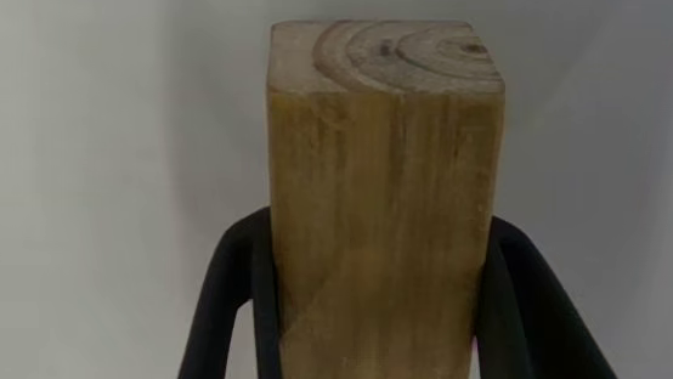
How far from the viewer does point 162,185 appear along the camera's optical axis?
139 mm

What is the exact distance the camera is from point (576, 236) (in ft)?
0.46

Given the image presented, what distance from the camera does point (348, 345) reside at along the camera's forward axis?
0.378 feet

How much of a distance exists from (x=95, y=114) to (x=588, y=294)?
3.71 inches

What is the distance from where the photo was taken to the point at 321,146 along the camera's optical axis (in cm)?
10.1

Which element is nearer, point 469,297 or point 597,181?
point 469,297

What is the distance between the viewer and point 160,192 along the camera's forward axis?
5.49 inches

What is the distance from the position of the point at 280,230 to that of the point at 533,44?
0.171ft

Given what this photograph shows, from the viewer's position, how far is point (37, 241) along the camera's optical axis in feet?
0.47

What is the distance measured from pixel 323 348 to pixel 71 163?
5.7cm

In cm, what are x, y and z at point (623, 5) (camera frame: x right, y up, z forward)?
(4.4, 2.8, 12.5)

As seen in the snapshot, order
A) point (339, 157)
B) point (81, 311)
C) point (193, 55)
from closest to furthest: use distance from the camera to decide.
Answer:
point (339, 157) < point (193, 55) < point (81, 311)

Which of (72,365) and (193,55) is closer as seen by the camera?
(193,55)

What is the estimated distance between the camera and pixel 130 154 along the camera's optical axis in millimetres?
137

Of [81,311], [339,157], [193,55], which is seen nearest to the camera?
[339,157]

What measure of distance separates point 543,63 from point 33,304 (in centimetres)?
10.4

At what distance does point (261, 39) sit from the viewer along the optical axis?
0.13 m

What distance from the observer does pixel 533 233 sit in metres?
0.14

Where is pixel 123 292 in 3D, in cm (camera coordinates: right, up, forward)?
(-4.1, -2.0, 14.8)

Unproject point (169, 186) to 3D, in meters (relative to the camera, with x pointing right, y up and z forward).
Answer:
(-0.030, 0.000, 0.139)

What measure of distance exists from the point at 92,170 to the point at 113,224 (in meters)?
0.01

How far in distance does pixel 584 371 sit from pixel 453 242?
25 millimetres
